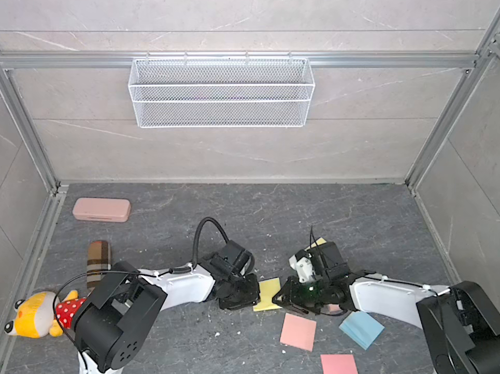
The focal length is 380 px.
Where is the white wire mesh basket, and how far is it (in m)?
(257, 99), 0.898 m
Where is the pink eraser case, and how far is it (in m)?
(116, 210), 1.132 m
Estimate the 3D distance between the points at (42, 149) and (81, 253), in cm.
35.8
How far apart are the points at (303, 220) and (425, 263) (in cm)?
35.1
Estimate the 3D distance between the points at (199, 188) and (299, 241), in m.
0.362
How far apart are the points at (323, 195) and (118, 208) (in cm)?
64.2
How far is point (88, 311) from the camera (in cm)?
53.9
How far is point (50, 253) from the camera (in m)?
1.064
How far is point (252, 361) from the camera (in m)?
0.873
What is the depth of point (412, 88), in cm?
101.7
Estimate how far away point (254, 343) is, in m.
0.898
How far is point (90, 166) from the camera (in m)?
1.221
